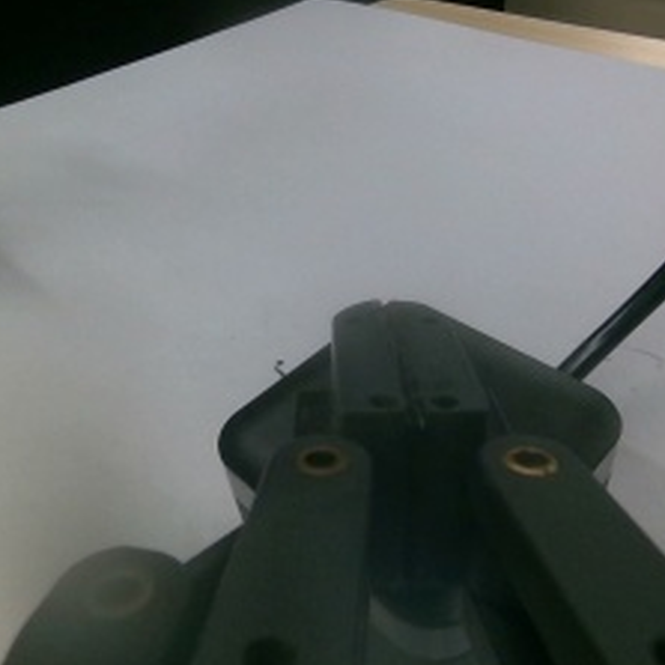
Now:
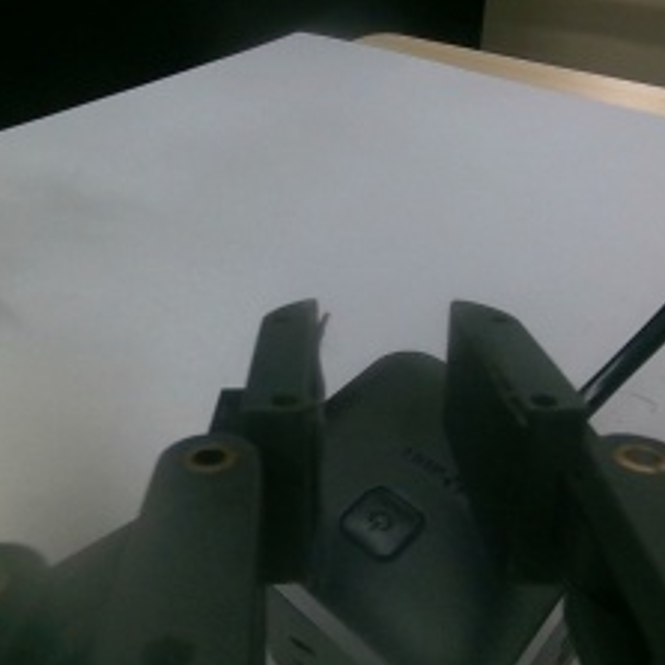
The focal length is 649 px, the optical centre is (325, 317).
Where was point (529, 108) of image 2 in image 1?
[545, 68]
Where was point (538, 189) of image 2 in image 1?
[552, 150]
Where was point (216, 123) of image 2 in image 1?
[230, 92]
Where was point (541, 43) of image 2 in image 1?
[566, 3]
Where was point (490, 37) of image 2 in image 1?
out of view
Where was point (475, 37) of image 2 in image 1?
out of view
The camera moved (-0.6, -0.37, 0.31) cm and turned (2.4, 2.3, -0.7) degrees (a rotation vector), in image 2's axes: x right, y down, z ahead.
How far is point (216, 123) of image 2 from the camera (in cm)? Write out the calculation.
Same point in image 1: (230, 92)
Lens distortion: small
Corrected for the turn = (230, 92) rotated by (-2.4, -2.3, 0.7) degrees = (207, 119)
Shift in x = 207 - 216 = -9 px, too small to triangulate
Depth by eye ≈ 42.4 cm
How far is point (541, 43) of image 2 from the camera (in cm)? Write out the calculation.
Same point in image 1: (566, 3)
Lens distortion: small
Corrected for the turn = (566, 3) rotated by (-2.4, -2.3, 0.7) degrees = (536, 43)
Shift in x = 536 - 541 = -5 px, too small to triangulate
Depth by eye ≈ 137.7 cm
